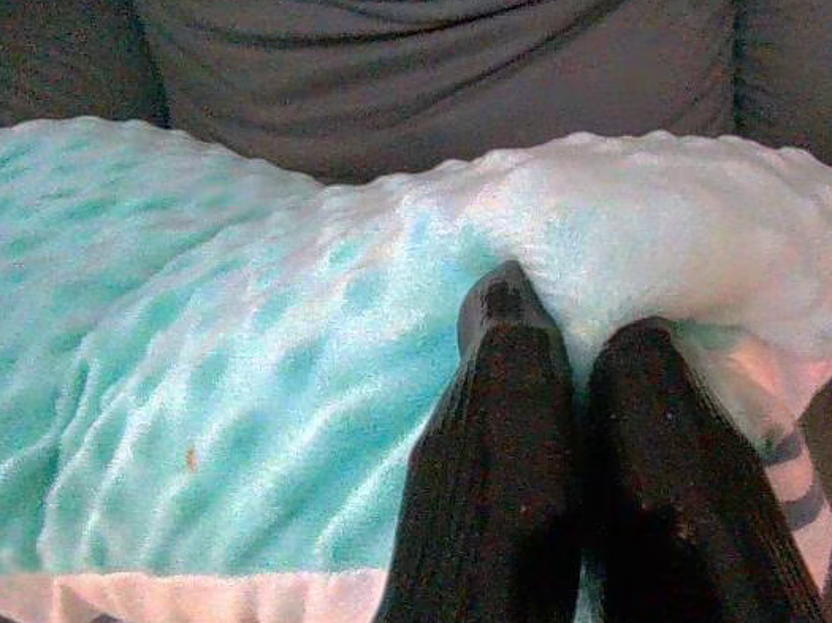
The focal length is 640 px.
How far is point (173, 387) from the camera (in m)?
0.130
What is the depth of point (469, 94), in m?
0.472
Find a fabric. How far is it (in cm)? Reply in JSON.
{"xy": [344, 22], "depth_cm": 43.6}
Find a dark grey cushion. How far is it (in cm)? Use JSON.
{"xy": [73, 57], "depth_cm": 49.2}
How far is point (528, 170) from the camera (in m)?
0.104
